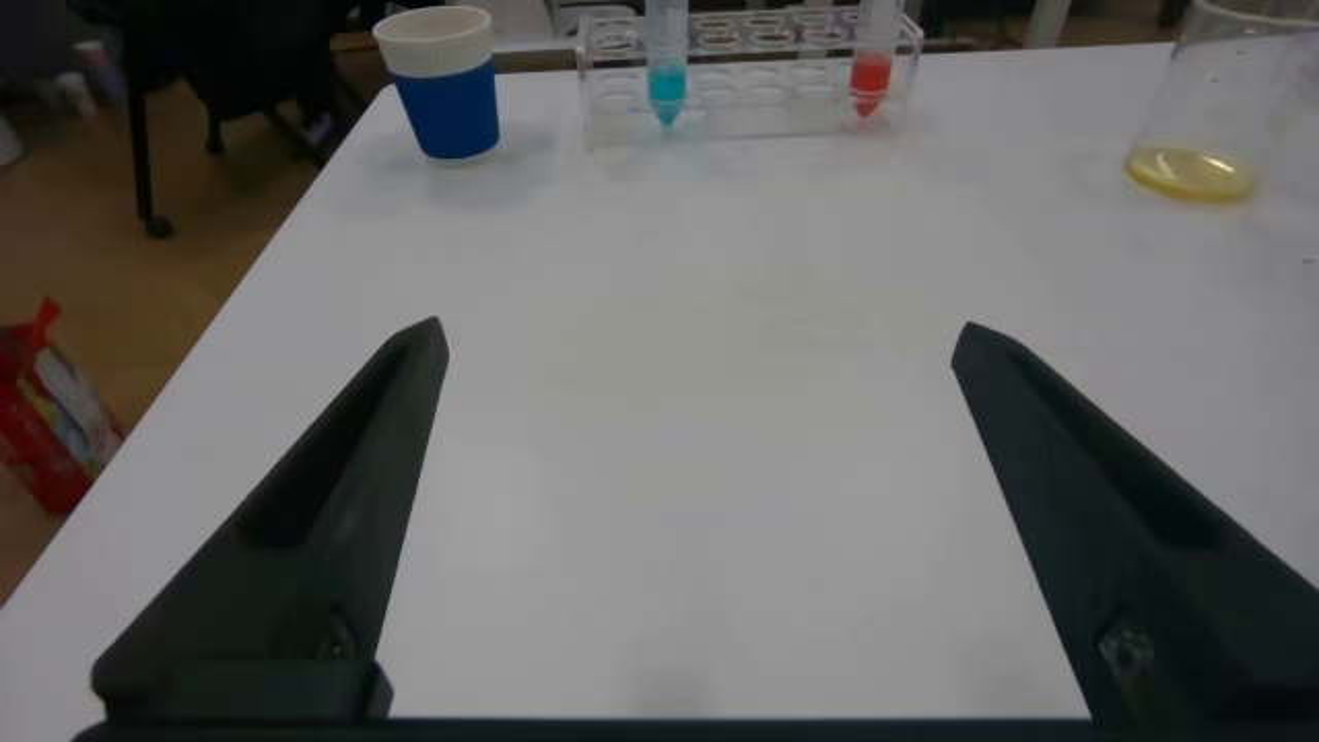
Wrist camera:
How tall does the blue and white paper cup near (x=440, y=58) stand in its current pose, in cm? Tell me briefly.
I'd say 9.0 cm.

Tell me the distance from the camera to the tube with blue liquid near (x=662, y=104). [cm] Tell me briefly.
I'd say 47.6 cm.

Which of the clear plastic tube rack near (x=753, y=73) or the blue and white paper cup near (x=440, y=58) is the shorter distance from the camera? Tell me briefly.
Closer: the blue and white paper cup

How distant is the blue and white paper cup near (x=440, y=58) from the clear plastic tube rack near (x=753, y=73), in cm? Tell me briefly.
Just about 25.9 cm.

